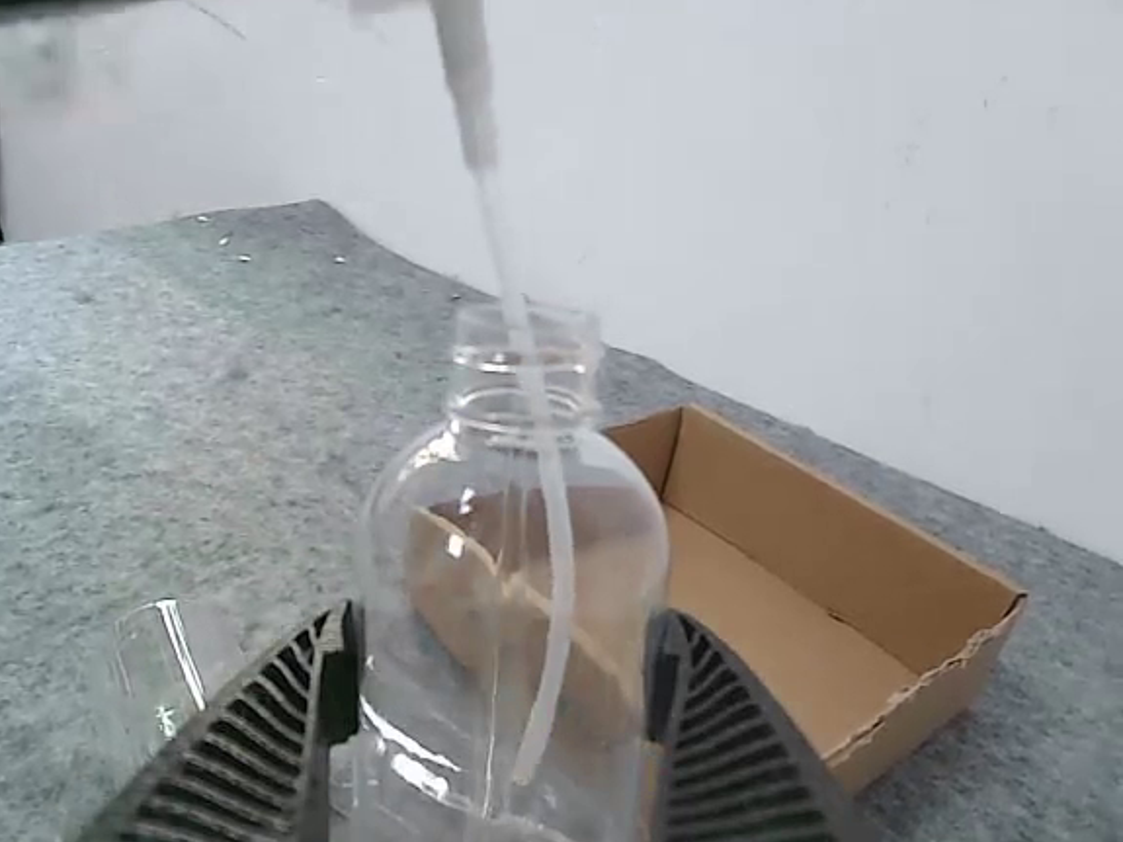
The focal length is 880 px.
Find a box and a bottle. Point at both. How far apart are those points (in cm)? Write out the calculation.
Box: pixel (872, 628), depth ≈ 35.8 cm
Bottle: pixel (457, 837), depth ≈ 13.6 cm
Difference in the image plane ≈ 15.3 cm
Depth difference = 35.8 - 13.6 = 22.2 cm
Distance = sqrt(difference in the image plane^2 + depth difference^2) = sqrt(15.3^2 + 22.2^2) = 27.0 cm
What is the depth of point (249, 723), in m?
0.102
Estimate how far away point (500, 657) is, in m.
0.128
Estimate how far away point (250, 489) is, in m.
0.396
